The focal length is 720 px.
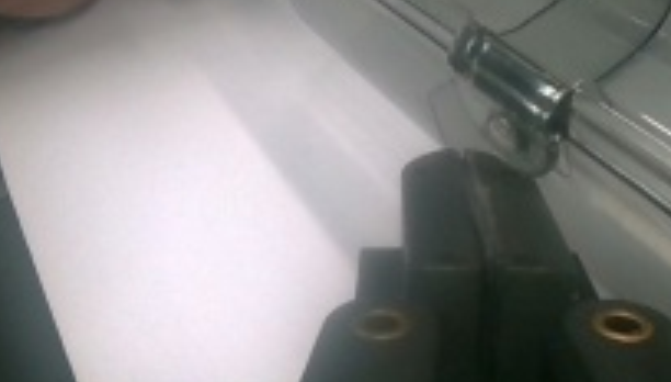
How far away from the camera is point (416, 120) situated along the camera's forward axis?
0.15 m

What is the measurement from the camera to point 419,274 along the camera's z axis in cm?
7.8

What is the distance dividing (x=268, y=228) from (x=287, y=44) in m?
0.06

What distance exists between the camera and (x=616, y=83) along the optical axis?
141 millimetres

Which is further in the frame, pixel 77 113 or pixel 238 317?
pixel 77 113

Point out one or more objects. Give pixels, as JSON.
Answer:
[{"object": "small clear latch", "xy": [514, 100]}]

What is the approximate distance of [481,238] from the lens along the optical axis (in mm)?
83

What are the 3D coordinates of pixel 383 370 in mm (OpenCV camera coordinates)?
(4, 16, 65)

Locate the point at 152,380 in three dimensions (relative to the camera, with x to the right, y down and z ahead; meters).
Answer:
(-0.035, 0.036, 0.142)

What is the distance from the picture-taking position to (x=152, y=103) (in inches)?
7.75

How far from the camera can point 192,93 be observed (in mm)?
193

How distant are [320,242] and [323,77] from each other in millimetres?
49

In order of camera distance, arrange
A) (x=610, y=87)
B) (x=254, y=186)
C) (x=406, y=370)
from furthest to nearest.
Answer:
(x=254, y=186) → (x=610, y=87) → (x=406, y=370)

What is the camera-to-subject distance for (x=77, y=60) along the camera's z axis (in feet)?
0.74

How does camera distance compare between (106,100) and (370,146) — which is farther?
(106,100)

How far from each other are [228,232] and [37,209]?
62 millimetres

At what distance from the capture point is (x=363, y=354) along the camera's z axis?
6.7 cm
